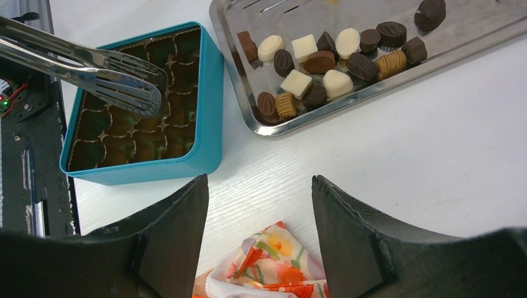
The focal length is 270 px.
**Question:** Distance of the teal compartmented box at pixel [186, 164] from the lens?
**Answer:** The teal compartmented box at pixel [186, 164] sits about 280 mm away.

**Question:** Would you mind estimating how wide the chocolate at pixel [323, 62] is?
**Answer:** Looks like 35 mm.

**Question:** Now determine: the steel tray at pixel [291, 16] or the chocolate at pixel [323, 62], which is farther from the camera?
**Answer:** The steel tray is more distant.

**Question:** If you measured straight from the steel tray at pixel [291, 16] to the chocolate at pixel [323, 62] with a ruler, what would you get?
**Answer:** Somewhere around 104 mm.

